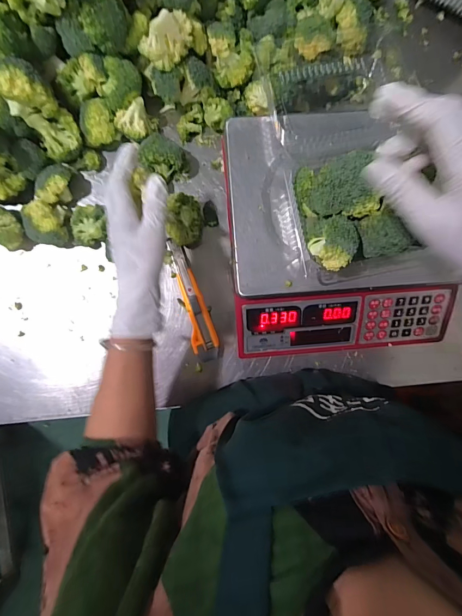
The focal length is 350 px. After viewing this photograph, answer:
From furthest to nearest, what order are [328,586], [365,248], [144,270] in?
1. [365,248]
2. [144,270]
3. [328,586]

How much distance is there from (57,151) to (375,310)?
1.588 feet

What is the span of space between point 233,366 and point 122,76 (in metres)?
0.42

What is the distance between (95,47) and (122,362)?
1.315 ft

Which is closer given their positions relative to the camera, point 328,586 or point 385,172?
point 328,586

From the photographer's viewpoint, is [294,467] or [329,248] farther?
[329,248]

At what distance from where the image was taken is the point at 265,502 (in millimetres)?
246

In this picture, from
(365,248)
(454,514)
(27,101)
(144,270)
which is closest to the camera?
(454,514)

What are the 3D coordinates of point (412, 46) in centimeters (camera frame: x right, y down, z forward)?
(28.4, -40.9, 54.5)

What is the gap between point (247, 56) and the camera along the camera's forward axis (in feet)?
1.60

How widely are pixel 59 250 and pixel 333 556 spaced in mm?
496

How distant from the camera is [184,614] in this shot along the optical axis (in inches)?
8.11

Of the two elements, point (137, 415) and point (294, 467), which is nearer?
point (294, 467)

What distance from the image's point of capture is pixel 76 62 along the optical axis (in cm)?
47.1

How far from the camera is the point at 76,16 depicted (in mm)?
420

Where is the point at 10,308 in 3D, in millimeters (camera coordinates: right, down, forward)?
(-325, 0, 511)

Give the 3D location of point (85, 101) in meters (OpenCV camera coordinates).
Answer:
(-0.199, -0.283, 0.477)

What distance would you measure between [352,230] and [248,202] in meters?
0.14

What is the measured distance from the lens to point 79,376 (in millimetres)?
526

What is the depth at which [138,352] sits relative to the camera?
0.37 m

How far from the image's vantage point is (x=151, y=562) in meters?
0.24

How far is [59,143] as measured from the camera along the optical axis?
472mm

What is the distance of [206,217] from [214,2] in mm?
279
